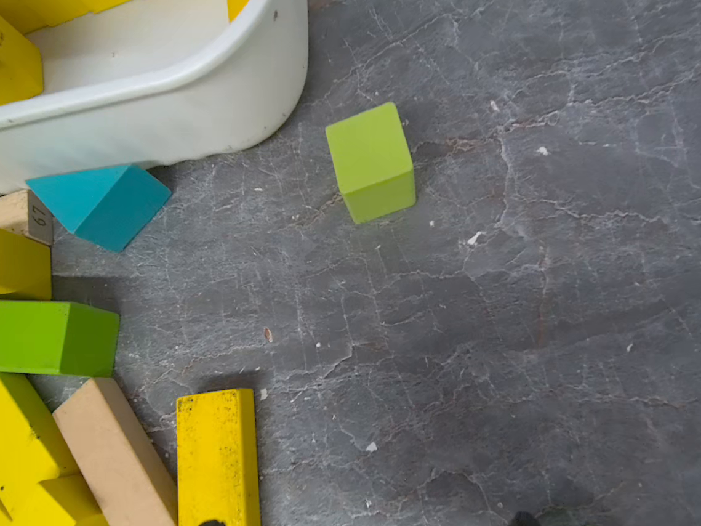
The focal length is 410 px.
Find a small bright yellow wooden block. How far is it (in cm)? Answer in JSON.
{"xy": [216, 417], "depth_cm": 17.3}
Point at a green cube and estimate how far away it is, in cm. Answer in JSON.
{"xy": [367, 142], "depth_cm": 16.6}
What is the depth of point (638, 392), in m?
0.162
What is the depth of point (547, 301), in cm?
17.4
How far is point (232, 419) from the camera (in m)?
0.172
